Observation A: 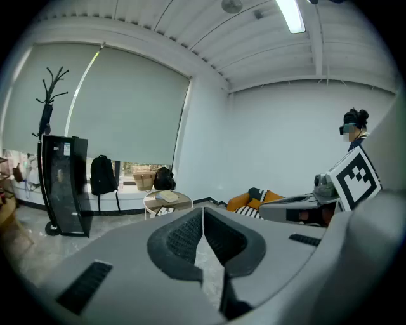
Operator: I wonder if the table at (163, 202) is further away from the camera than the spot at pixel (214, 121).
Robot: nope
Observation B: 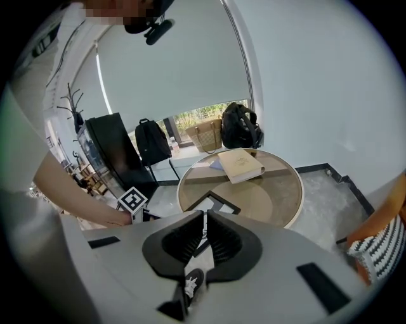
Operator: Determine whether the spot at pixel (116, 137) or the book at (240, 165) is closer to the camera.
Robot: book at (240, 165)
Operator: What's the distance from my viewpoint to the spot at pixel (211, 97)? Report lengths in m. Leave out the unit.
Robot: 0.84
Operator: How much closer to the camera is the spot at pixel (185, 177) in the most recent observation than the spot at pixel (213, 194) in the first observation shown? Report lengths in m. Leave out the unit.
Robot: 1.81
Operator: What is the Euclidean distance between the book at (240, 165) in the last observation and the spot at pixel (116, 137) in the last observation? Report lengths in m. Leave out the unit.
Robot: 1.20
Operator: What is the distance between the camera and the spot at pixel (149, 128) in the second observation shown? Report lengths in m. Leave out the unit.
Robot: 0.97
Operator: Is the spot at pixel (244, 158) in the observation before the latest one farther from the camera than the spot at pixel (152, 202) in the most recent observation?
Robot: yep
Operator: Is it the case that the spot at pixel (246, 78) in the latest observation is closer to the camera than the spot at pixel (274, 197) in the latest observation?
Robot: nope
